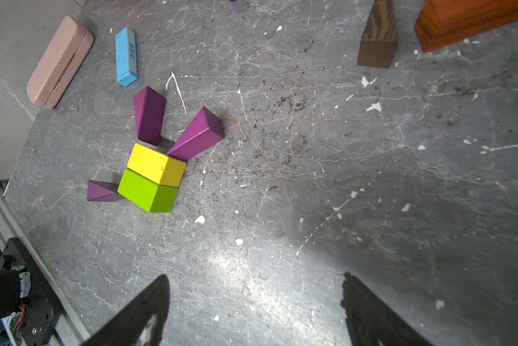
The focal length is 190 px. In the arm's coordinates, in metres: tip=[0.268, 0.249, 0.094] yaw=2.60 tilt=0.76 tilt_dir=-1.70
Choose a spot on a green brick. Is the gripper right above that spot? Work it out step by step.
Green brick: at (153, 196)
Spot straight below the gripper: (295, 255)
Gap right in the image ≈ -0.143 m
Gap up in the image ≈ 0.051 m
Image right, in the arm's axes = (cos(yaw), sin(yaw)) = (cos(2.60), sin(2.60)) = (-0.857, 0.516)
Image up, in the arm's axes = (-sin(yaw), cos(yaw)) = (-0.516, -0.857)
Move = gap right * image right + gap up * image up = -0.143 * (-0.857, 0.516) + 0.051 * (-0.516, -0.857) = (0.096, -0.117) m
New position = tip + move = (0.268, 0.249) + (0.096, -0.117) = (0.364, 0.132) m
Distance to move = sqrt(0.096^2 + (-0.117)^2) = 0.151 m
Lined up (within 0.02 m)? 0.151 >= 0.02, so no
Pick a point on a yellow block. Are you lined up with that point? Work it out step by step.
Yellow block: at (161, 168)
Spot straight below the gripper: (295, 255)
Gap right in the image ≈ -0.135 m
Gap up in the image ≈ 0.077 m
Image right, in the arm's axes = (cos(yaw), sin(yaw)) = (cos(2.60), sin(2.60)) = (-0.857, 0.516)
Image up, in the arm's axes = (-sin(yaw), cos(yaw)) = (-0.516, -0.857)
Move = gap right * image right + gap up * image up = -0.135 * (-0.857, 0.516) + 0.077 * (-0.516, -0.857) = (0.076, -0.136) m
New position = tip + move = (0.268, 0.249) + (0.076, -0.136) = (0.344, 0.113) m
Distance to move = sqrt(0.076^2 + (-0.136)^2) = 0.156 m
Lined up (within 0.02 m)? 0.156 >= 0.02, so no
